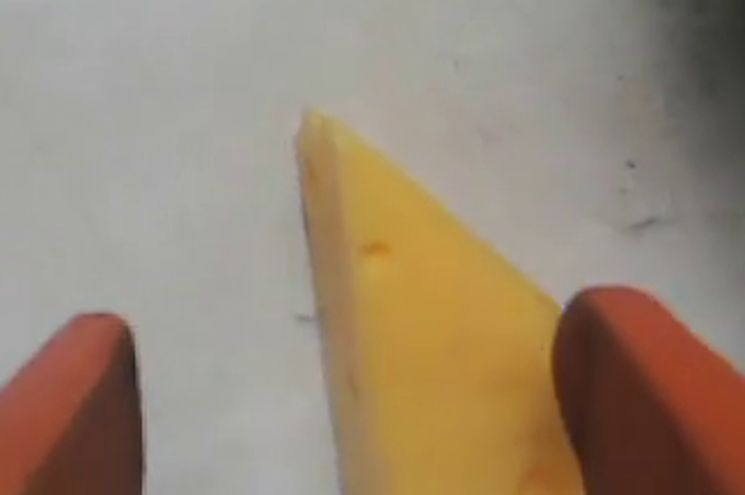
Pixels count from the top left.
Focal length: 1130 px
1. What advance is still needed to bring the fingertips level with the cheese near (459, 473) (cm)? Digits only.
1.5
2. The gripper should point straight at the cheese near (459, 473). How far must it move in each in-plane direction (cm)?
1.2 right, 2.2 down
